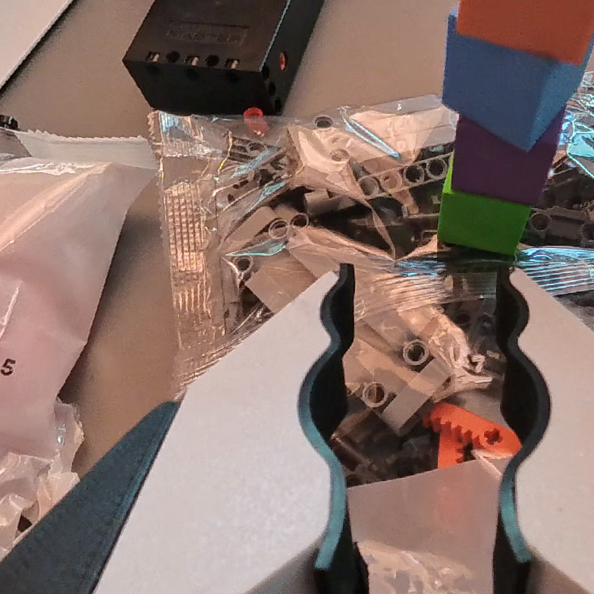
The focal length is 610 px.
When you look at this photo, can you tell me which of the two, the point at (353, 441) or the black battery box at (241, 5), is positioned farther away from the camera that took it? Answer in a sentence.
Between the point at (353, 441) and the black battery box at (241, 5), the greater distance from the camera belongs to the black battery box at (241, 5).

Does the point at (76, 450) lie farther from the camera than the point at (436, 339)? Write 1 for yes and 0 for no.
1

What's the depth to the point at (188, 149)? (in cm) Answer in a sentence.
In camera coordinates, the point at (188, 149) has a depth of 23.0 centimetres.

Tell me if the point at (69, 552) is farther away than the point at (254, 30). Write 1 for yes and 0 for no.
0

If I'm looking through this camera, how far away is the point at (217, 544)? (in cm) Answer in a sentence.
The estimated depth of the point at (217, 544) from the camera is 7.3 centimetres.

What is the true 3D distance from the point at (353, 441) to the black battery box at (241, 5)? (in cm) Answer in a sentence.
The segment joining the point at (353, 441) and the black battery box at (241, 5) has a length of 18.4 centimetres.

